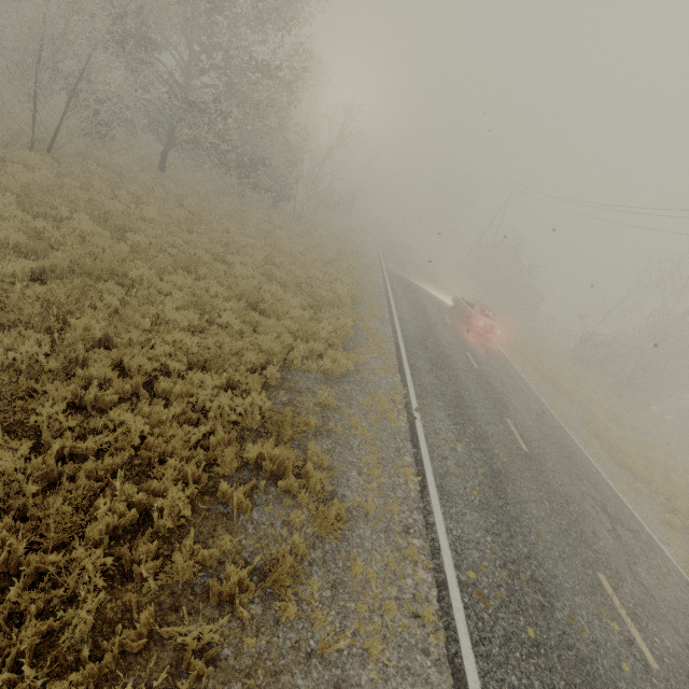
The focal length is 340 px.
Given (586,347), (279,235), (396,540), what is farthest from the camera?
(586,347)

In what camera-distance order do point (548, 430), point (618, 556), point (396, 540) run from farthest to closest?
point (548, 430) > point (618, 556) > point (396, 540)

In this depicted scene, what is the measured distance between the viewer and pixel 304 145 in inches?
930

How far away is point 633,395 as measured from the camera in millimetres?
22641

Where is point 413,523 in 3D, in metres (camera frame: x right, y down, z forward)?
(1.25, 3.22, 6.18)

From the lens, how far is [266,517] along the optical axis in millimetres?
5070

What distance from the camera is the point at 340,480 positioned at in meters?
6.30

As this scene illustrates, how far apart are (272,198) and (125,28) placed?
11.8 metres

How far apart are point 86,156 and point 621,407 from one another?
3174 cm

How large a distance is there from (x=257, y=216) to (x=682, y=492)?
2322 cm

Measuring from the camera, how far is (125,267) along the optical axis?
920 cm

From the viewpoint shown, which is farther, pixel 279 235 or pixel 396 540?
pixel 279 235

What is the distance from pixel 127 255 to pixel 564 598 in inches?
490

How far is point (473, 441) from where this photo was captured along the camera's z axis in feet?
30.1

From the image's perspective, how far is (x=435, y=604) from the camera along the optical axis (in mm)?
5047

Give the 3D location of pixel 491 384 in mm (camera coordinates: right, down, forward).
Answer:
(5782, 1588, 13555)

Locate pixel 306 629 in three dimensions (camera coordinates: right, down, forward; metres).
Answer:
(-0.45, 3.39, 4.10)

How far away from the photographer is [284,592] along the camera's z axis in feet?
13.2

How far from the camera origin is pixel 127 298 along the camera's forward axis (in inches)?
314

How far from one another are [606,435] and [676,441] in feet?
35.6

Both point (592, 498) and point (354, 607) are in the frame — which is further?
point (592, 498)

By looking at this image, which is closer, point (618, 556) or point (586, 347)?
point (618, 556)
